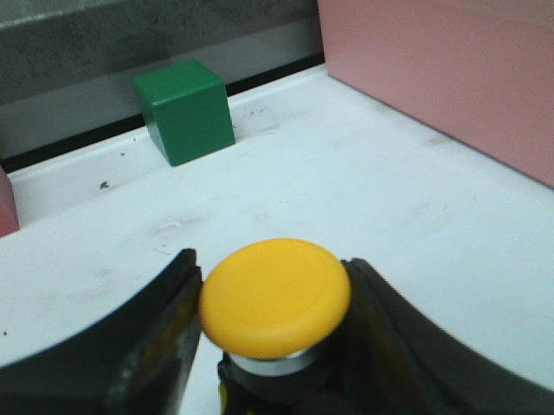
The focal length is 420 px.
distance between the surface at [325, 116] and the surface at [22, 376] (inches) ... 10.9
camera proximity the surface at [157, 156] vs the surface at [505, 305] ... surface at [505, 305]
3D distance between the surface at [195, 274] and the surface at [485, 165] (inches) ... 8.0
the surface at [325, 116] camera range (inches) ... 12.5
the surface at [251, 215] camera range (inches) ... 9.5
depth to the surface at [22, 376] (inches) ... 2.5
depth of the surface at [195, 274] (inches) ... 4.3
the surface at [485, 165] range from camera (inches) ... 9.8
